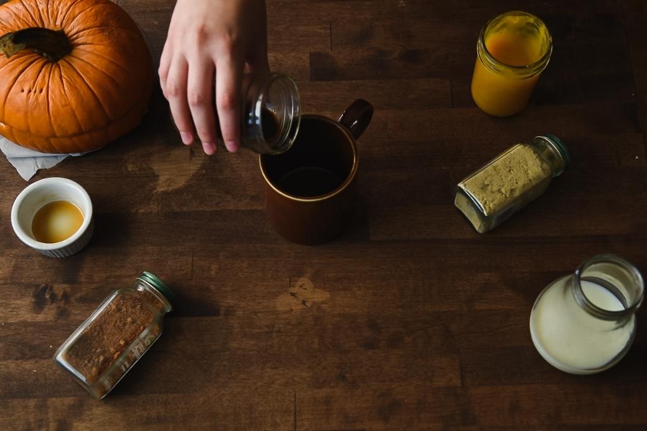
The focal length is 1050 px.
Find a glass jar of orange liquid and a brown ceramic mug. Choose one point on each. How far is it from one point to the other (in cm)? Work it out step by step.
Glass jar of orange liquid: at (509, 62), depth ≈ 92.9 cm
Brown ceramic mug: at (316, 177), depth ≈ 90.7 cm
Offset across the image ≈ 19.9 cm
Depth offset = 92.9 - 90.7 = 2.2 cm
Straight-line distance = √(offset across the image² + depth offset²) = √(19.9² + 2.2²) = 20.0 cm
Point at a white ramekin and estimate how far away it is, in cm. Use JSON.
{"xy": [43, 198], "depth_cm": 91.8}
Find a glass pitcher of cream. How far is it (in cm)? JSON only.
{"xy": [588, 315], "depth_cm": 82.7}
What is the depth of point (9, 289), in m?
0.904
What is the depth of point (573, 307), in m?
0.833
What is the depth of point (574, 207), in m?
0.919
